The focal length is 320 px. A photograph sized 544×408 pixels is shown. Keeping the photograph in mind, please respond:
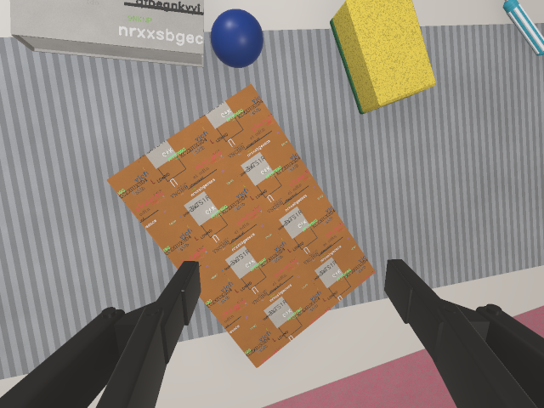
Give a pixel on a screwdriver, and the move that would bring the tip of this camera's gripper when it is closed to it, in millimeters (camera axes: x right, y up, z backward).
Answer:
[524, 25], offset (251, 219, -172)

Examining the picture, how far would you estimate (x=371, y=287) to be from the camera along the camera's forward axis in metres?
0.322

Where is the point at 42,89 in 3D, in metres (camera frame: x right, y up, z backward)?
(-0.182, 0.090, -0.252)

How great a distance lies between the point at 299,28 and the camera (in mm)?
291

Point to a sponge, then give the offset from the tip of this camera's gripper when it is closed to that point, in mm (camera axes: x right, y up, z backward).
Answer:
(382, 51), offset (82, 164, -111)

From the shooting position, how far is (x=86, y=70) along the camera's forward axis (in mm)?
257

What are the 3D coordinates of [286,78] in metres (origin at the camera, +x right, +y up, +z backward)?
(0.013, 0.115, -0.291)

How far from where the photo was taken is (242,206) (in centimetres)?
27.1

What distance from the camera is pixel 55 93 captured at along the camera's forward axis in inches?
10.00

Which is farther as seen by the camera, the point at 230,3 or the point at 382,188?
the point at 382,188

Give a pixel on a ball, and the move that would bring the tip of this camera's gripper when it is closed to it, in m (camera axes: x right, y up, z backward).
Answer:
(236,38), offset (-0.037, 0.160, -0.083)

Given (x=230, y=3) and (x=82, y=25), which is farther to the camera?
(x=230, y=3)

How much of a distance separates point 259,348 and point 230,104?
21.2cm

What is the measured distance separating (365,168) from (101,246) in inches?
9.86

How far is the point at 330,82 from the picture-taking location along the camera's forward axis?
30.0 cm

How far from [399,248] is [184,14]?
11.27 inches

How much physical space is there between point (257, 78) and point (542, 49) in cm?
30.5

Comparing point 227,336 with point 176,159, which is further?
point 227,336

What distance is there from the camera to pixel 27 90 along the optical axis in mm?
250

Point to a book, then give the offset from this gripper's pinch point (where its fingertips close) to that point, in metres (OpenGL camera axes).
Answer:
(246, 223), offset (-0.032, 0.018, -0.115)

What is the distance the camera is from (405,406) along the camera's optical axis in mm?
1217
